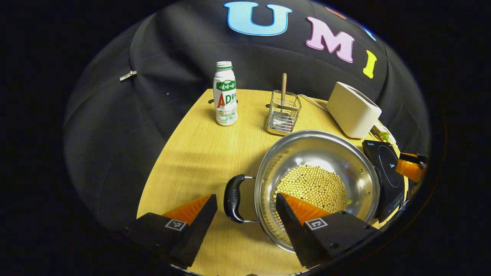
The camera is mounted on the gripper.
Give me the width of the white bottle, please.
A: 6 cm
B: 3 cm
Answer: A
Order the wooden-handled utensil and the wooden table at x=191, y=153 by distance to the camera: which is closest?
A: the wooden-handled utensil
B: the wooden table
Answer: B
